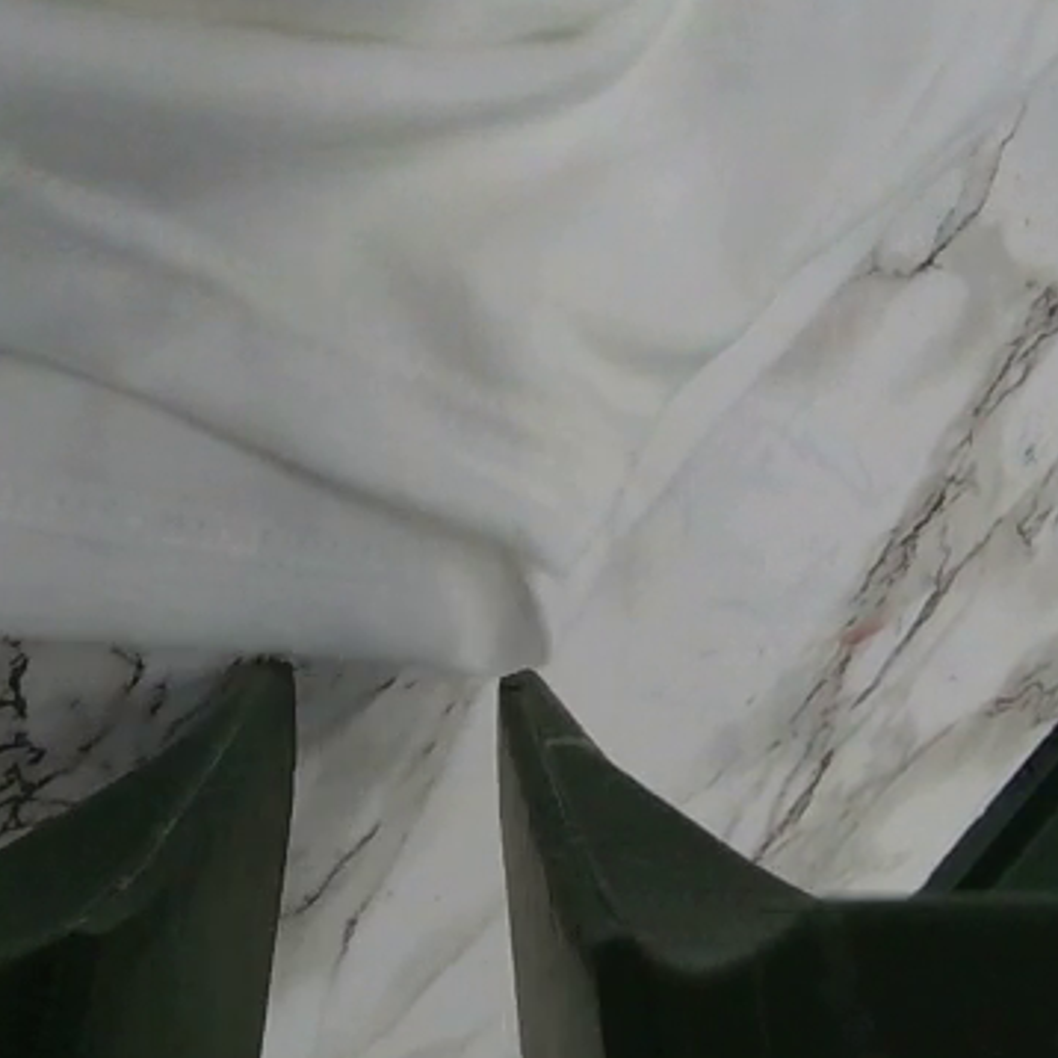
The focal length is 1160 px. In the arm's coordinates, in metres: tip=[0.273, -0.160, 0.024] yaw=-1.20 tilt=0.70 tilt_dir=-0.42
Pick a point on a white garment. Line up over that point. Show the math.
White garment: at (193, 237)
Where the gripper would land: (363, 667)
Error right in the image ~ -0.020 m
Error up in the image ~ 0.059 m
Image right, in the arm's axes = (cos(yaw), sin(yaw)) = (cos(-1.20), sin(-1.20)) = (0.362, -0.932)
Image up, in the arm's axes = (-sin(yaw), cos(yaw)) = (0.932, 0.362)
Move = error right * image right + error up * image up = -0.020 * (0.362, -0.932) + 0.059 * (0.932, 0.362) = (0.048, 0.040) m
Goal = tip + move = (0.273, -0.160) + (0.048, 0.040) = (0.321, -0.120) m
Length of the move = sqrt(0.048**2 + 0.040**2) = 0.062 m
Lined up before moving (within 0.02 m)? 0.062 >= 0.02, so no
